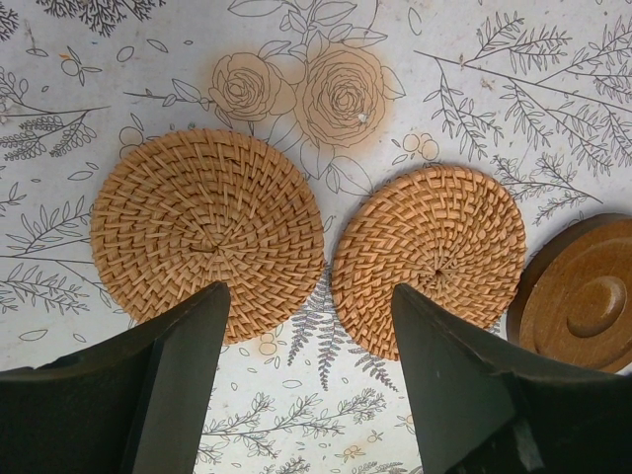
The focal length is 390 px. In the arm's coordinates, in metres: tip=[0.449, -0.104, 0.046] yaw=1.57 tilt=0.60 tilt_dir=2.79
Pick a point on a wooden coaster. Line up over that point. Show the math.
Wooden coaster: at (569, 315)
Going straight down, the gripper lands at: (295, 264)
Offset right in the picture ≈ 0.162 m
Offset up in the picture ≈ -0.046 m
Picture right, in the arm's axes = (cos(yaw), sin(yaw)) = (cos(1.57), sin(1.57)) = (0.001, 1.000)
Picture up, in the arm's axes = (-sin(yaw), cos(yaw)) = (-1.000, 0.001)
Move = offset right × picture right + offset up × picture up = 0.162 × (0.001, 1.000) + (-0.046) × (-1.000, 0.001) = (0.046, 0.162) m
New position = tip + move = (0.449, -0.104) + (0.046, 0.162) = (0.495, 0.058) m
Length of the move = √(0.046² + 0.162²) = 0.168 m
Lined up before moving (within 0.02 m)? 0.168 ≥ 0.02, so no
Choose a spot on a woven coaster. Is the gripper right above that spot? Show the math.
Woven coaster: at (202, 206)
Going straight down, the gripper lands at: (295, 264)
Offset right in the picture ≈ -0.038 m
Offset up in the picture ≈ 0.029 m
Picture right, in the arm's axes = (cos(yaw), sin(yaw)) = (cos(1.57), sin(1.57)) = (0.001, 1.000)
Picture up, in the arm's axes = (-sin(yaw), cos(yaw)) = (-1.000, 0.001)
Move = offset right × picture right + offset up × picture up = -0.038 × (0.001, 1.000) + 0.029 × (-1.000, 0.001) = (-0.029, -0.038) m
New position = tip + move = (0.449, -0.104) + (-0.029, -0.038) = (0.420, -0.142) m
Length of the move = √((-0.029)² + (-0.038)²) = 0.048 m
Lined up (within 0.02 m)? 0.048 ≥ 0.02, so no
